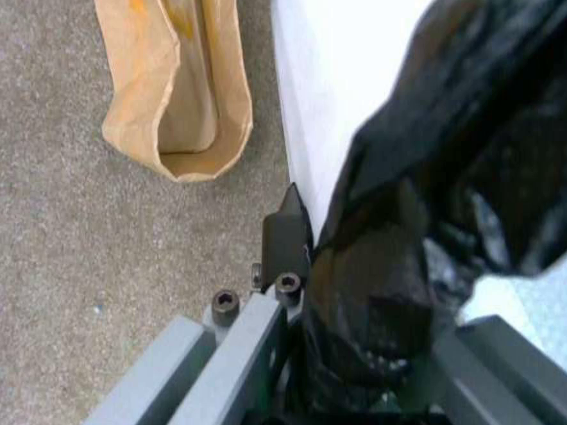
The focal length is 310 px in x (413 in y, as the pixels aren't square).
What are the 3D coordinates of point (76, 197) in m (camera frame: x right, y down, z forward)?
(-0.162, -0.009, 0.238)

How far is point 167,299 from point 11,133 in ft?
0.487

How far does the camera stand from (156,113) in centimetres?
19.3

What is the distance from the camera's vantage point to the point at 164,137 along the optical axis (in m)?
0.249

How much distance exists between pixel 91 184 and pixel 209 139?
0.319ft

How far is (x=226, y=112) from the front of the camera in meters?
0.242

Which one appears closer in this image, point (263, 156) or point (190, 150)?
point (190, 150)

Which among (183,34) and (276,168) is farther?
(276,168)

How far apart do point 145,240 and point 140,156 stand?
0.076 metres

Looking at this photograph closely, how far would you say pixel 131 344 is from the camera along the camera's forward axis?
0.256 m

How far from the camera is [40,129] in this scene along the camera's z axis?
0.746 ft

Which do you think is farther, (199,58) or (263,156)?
(263,156)

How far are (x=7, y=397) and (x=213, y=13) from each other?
0.857 feet

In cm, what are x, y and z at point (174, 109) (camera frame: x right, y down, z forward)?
(-9.0, -6.4, 25.4)

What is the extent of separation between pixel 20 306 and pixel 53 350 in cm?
3.4

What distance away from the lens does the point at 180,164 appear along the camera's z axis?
0.225m

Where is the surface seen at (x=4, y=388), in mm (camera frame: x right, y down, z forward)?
(-205, 97, 222)

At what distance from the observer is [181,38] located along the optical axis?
256 mm

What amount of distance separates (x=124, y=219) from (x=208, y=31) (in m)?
0.133

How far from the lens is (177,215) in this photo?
10.60 inches

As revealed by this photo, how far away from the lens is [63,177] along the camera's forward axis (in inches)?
9.22
